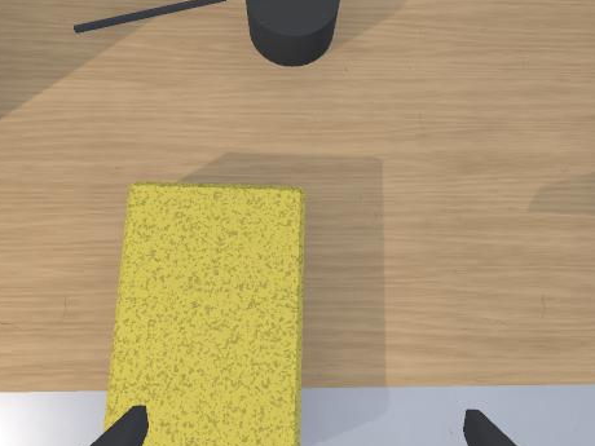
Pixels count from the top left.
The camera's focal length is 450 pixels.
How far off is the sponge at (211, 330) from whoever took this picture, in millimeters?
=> 154
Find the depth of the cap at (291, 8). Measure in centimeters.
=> 17.5
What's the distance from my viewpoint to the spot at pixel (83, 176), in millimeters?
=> 186
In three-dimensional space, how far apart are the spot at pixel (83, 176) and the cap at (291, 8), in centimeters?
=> 11.0
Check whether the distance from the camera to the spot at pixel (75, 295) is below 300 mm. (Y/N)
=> Y
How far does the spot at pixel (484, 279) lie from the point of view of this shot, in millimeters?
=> 185
